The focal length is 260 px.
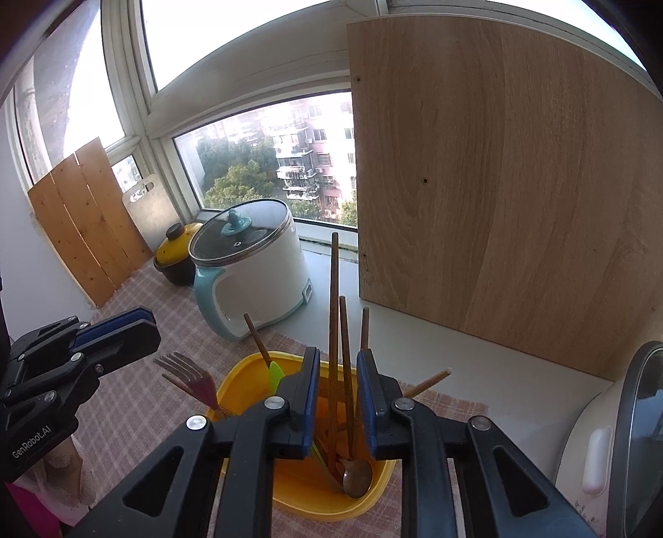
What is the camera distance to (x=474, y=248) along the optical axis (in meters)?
0.268

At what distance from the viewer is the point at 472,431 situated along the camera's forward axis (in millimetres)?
62

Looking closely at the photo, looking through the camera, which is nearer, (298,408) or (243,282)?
(298,408)

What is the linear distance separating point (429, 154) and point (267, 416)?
0.910 ft

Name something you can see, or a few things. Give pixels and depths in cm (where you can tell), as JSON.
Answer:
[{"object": "yellow container", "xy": [249, 373], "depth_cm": 20.7}, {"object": "checked tabletop", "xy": [146, 386], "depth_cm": 34.2}, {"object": "fork", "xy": [187, 373]}, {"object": "spoon", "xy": [359, 476]}]

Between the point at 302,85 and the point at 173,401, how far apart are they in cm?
53.7

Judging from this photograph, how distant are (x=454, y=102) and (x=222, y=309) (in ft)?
1.243

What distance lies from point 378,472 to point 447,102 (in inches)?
12.89

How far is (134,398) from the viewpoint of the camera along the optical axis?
0.325 m

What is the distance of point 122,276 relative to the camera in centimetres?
59.0

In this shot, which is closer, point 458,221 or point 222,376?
point 458,221

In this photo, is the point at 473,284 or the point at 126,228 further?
the point at 126,228

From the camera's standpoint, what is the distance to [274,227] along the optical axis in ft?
1.104

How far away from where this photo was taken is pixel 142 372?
36.5 centimetres

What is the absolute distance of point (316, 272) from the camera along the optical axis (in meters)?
0.485

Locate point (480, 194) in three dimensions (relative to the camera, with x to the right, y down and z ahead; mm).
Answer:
(158, -101, 229)

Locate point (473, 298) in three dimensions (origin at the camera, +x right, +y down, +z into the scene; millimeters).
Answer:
(185, 14, 304)

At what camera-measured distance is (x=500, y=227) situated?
0.770ft
